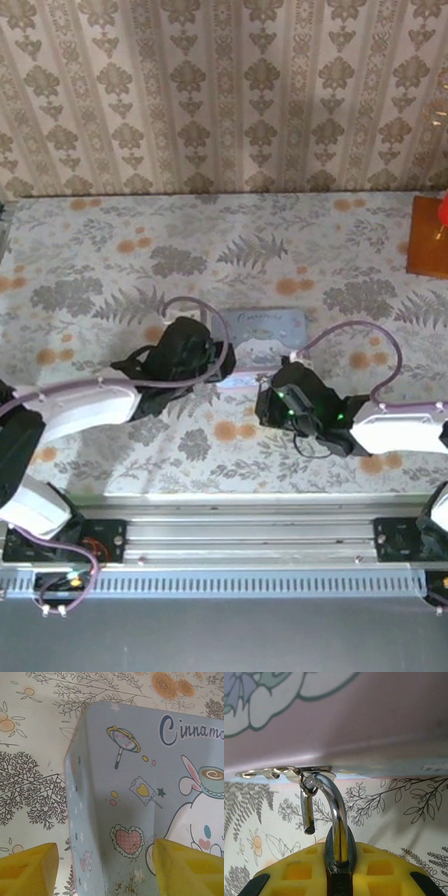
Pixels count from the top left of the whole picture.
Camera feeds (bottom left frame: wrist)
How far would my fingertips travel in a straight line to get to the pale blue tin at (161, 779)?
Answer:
5.2 cm
